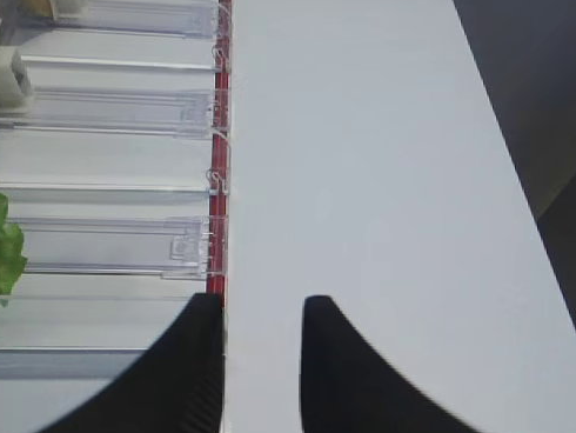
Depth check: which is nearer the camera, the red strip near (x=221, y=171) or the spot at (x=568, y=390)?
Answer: spot at (x=568, y=390)
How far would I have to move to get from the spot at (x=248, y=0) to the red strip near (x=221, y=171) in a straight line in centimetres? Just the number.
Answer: 19.1
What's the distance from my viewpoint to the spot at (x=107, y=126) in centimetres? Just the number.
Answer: 38.1
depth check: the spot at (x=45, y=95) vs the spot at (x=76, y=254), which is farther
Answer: spot at (x=45, y=95)
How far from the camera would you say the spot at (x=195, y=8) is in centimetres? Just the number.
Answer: 46.8
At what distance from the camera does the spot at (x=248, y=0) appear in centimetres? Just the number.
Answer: 48.2
